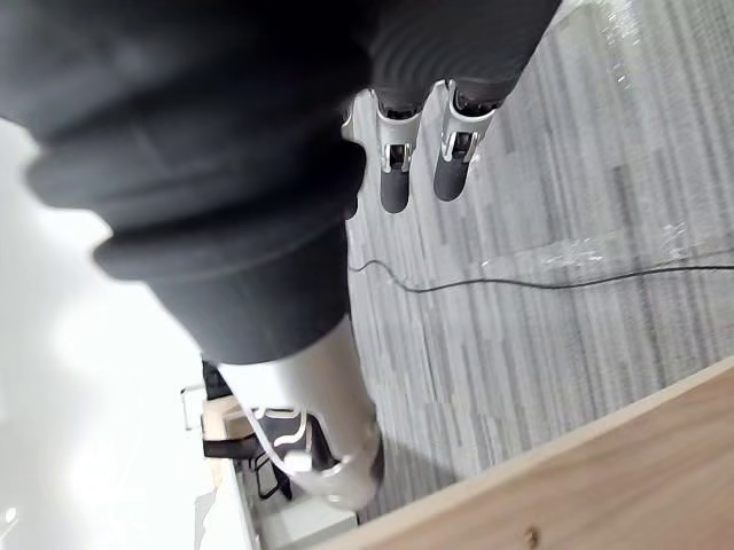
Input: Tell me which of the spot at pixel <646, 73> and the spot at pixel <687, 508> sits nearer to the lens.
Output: The spot at pixel <687, 508>
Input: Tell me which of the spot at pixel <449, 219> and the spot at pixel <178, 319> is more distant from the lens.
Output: The spot at pixel <449, 219>
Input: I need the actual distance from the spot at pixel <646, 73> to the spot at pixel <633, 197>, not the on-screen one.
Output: 20.6 cm
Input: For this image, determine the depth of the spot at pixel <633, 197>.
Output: 63.1 cm
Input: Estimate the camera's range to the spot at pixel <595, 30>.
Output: 64.5 cm
